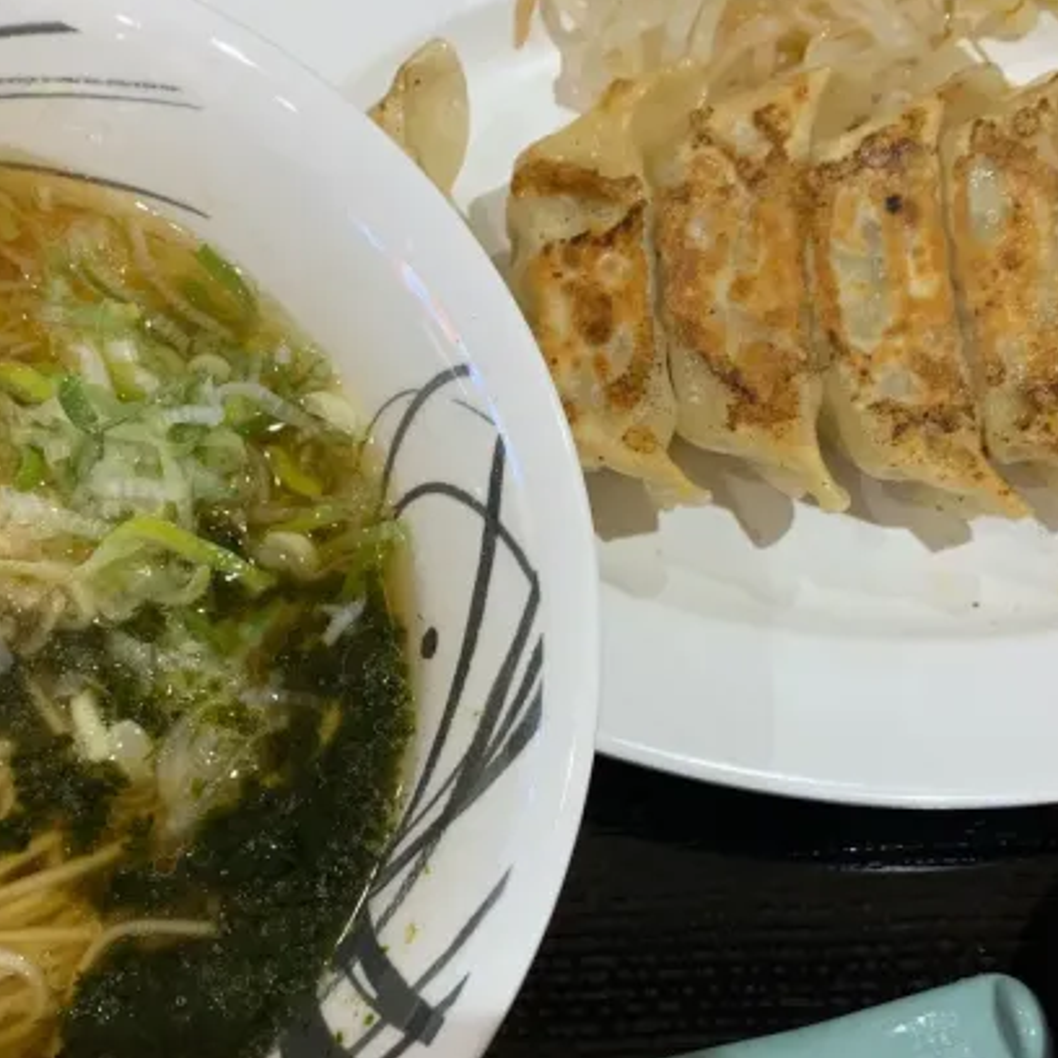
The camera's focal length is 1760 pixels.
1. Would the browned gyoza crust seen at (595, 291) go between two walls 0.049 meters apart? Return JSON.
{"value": true}
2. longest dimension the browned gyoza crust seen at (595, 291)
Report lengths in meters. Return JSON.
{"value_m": 0.070}
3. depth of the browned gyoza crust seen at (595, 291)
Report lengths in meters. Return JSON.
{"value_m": 0.322}
